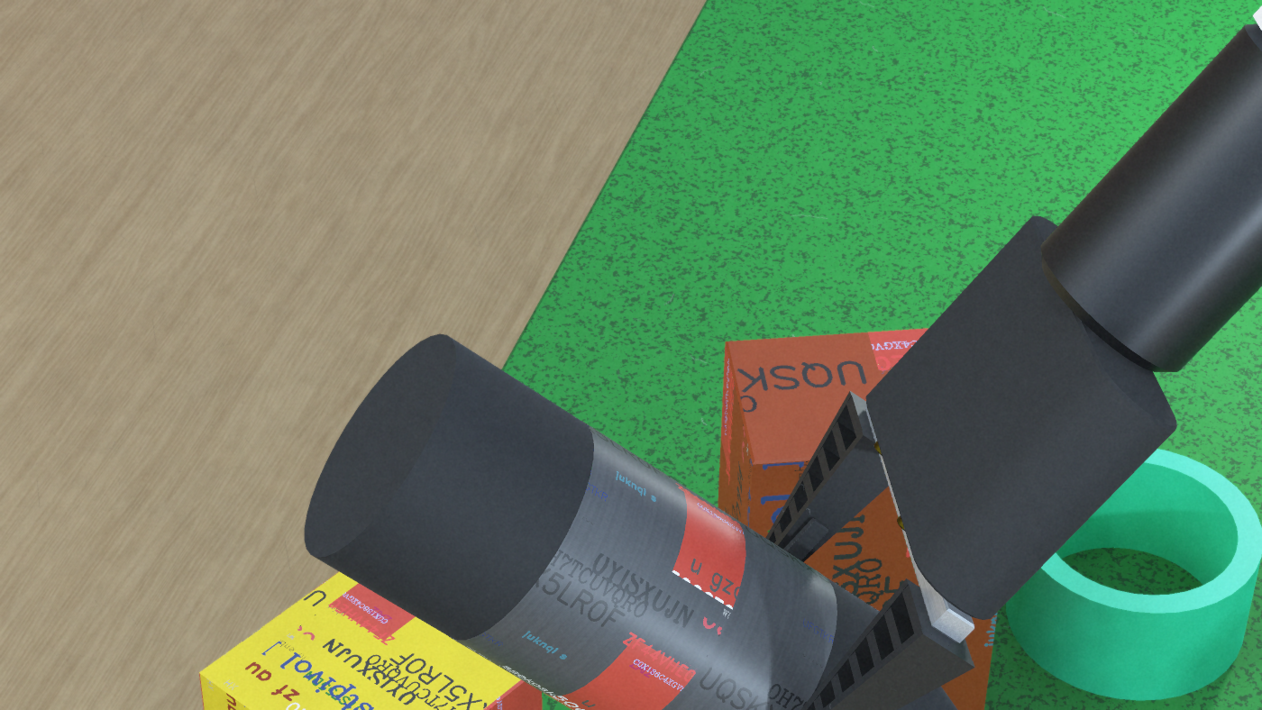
Between pixel x=1230, y=484 and pixel x=507, y=235, the one lying at greater depth is pixel x=507, y=235.
Depth comparison of pixel x=181, y=296 and pixel x=682, y=478: the farther is pixel x=181, y=296.
Relative to the camera, pixel x=1256, y=701 sits at a depth of 109.5cm.
Seen from the camera, of pixel x=1181, y=644 and pixel x=803, y=22 the further one is pixel x=803, y=22.
